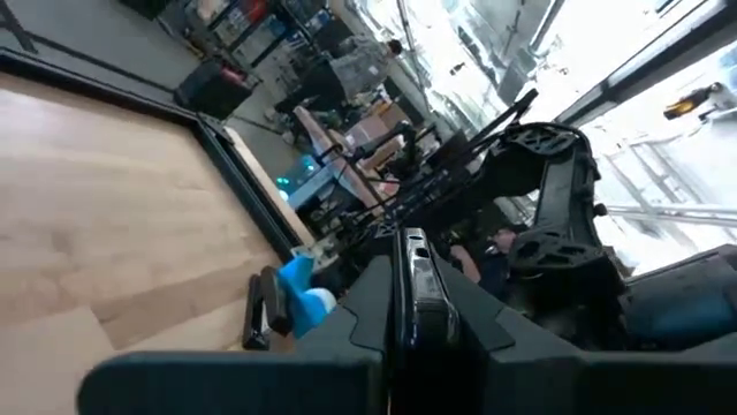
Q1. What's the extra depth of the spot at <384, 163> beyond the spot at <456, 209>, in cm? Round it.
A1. about 204 centimetres

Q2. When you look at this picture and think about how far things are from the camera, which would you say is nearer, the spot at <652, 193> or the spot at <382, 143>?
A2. the spot at <382, 143>

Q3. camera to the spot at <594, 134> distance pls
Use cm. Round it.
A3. about 370 centimetres

